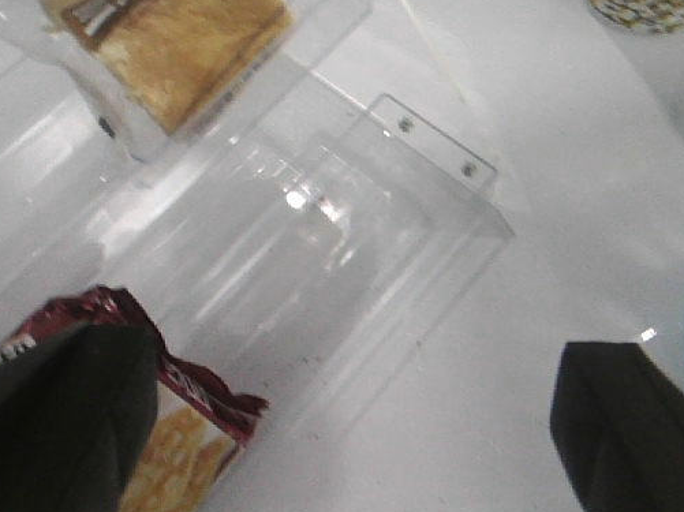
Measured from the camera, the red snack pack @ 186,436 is 28.2cm away.
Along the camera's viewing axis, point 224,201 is 39.1cm out.
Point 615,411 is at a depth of 8.7cm.
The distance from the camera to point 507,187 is 37.8cm.
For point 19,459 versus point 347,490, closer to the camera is point 19,459.
